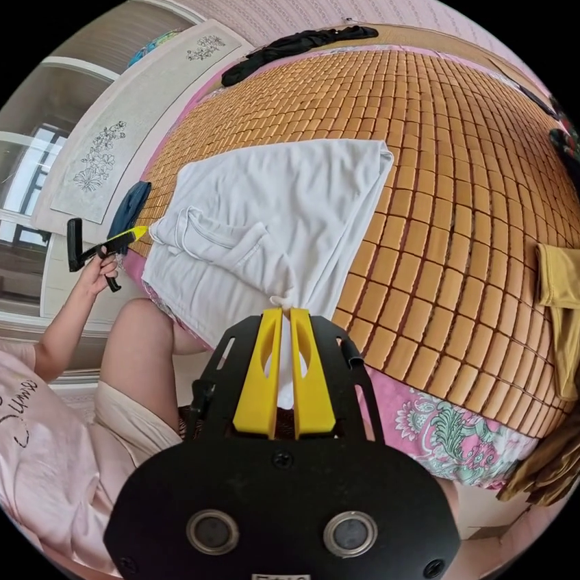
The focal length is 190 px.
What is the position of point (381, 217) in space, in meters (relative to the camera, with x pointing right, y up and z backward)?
(0.094, 0.077, -0.180)

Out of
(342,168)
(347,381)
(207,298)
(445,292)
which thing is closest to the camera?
(347,381)

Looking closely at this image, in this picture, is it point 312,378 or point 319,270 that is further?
point 319,270

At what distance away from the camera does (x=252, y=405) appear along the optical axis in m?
0.060

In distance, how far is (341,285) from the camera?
0.183 meters

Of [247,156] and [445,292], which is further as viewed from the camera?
[247,156]

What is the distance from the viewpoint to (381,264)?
0.171m

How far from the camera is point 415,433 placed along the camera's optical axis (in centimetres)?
12.4

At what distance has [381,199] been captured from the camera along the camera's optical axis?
0.597 feet

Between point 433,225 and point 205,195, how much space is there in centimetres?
35.7

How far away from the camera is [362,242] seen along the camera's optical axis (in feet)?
0.605

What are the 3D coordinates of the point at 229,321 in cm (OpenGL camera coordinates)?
(-8.0, -4.1, -24.0)

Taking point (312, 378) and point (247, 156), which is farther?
point (247, 156)

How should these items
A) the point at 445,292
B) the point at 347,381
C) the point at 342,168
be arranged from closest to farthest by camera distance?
the point at 347,381, the point at 445,292, the point at 342,168

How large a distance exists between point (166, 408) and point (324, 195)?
442 mm

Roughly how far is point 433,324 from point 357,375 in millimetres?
117

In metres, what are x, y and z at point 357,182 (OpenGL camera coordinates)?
(0.075, 0.122, -0.190)

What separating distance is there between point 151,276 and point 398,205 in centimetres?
47.1

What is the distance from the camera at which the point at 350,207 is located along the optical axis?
189mm

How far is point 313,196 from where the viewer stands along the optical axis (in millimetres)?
214

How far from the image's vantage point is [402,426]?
0.432 ft

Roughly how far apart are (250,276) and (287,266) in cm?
5.0

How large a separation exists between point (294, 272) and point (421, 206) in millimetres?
154
